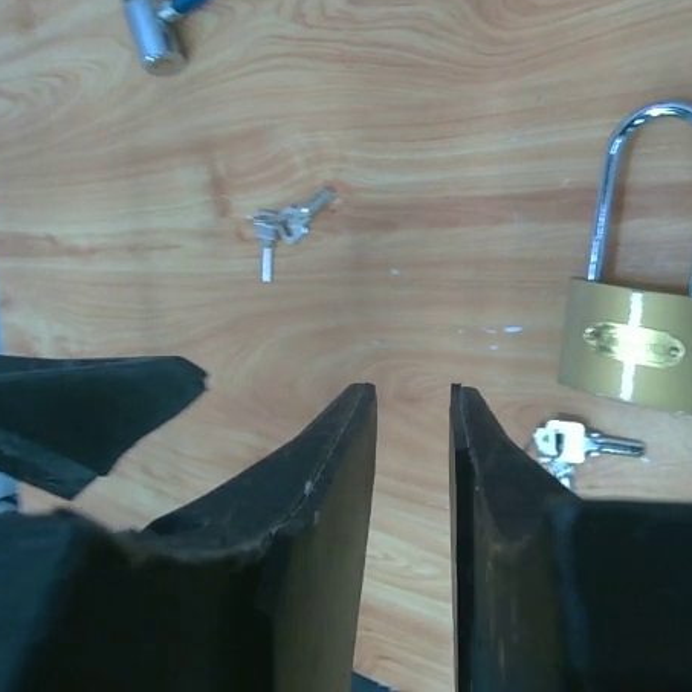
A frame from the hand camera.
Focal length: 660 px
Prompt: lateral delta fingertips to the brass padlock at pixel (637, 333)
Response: right by 0.084 m

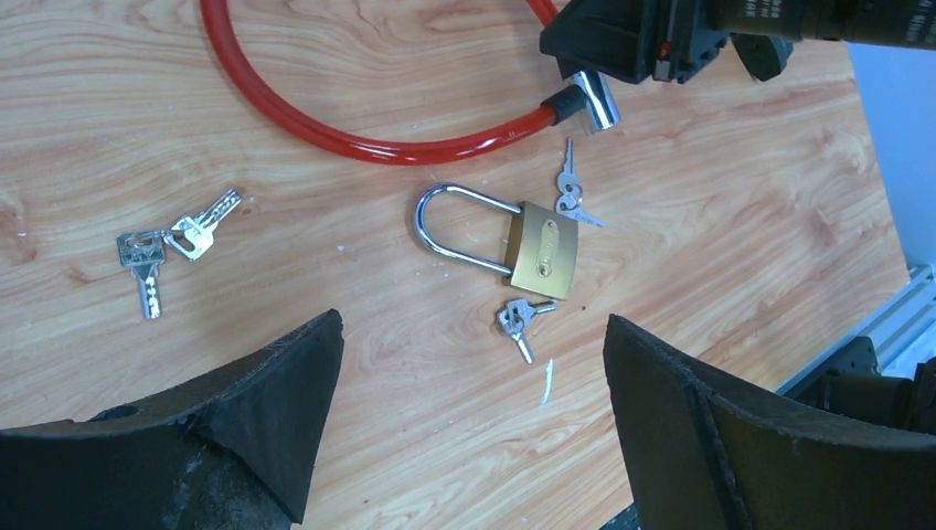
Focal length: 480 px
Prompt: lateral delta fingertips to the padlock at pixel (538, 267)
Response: right by 0.040 m

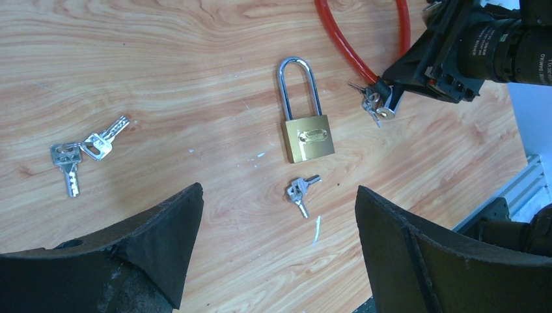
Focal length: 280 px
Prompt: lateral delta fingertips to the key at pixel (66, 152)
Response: left by 0.160 m

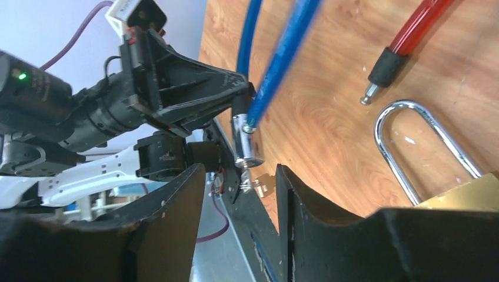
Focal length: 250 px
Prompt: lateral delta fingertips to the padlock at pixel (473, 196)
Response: right by 0.132 m

